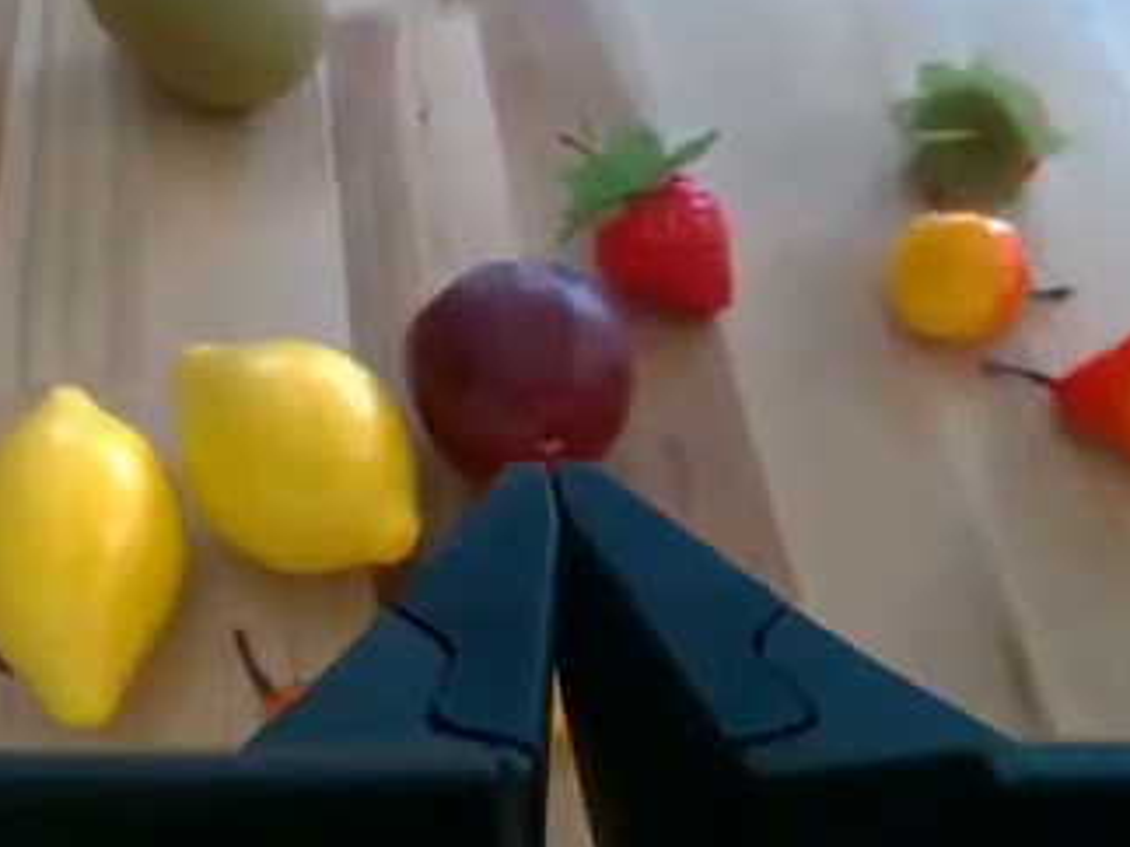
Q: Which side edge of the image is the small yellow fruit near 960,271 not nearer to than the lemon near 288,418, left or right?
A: left
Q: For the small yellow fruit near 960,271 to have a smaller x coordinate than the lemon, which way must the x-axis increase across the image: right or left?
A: left
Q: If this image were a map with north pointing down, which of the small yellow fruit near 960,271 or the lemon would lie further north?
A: the lemon
